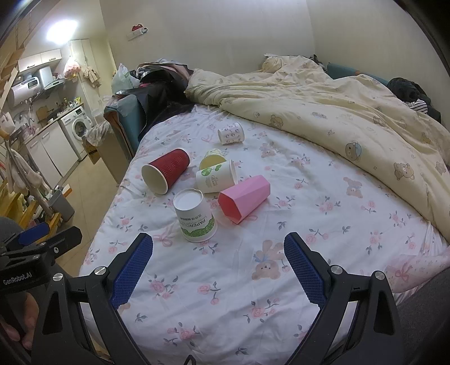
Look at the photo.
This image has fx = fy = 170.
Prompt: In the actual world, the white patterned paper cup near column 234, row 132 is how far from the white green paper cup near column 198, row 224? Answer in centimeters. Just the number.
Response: 34.6

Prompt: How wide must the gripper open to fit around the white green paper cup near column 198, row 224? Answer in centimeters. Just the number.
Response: 5.6

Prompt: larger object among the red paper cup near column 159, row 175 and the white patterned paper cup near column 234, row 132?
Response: red paper cup

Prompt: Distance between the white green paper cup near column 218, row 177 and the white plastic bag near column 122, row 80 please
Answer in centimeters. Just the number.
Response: 117.3

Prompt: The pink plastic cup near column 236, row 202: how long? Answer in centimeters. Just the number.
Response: 10.6

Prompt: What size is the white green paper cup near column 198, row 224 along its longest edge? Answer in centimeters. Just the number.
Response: 10.1

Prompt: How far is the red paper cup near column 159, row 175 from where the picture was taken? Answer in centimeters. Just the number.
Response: 38.1

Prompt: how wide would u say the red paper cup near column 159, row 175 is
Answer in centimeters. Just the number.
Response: 7.6

